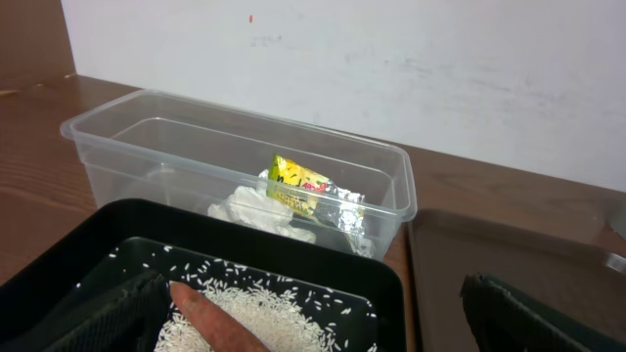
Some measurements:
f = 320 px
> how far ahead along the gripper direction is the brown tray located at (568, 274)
210 millimetres
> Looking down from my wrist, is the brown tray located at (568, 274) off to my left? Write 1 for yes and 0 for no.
0
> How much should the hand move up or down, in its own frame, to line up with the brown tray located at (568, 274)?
down by 193 millimetres
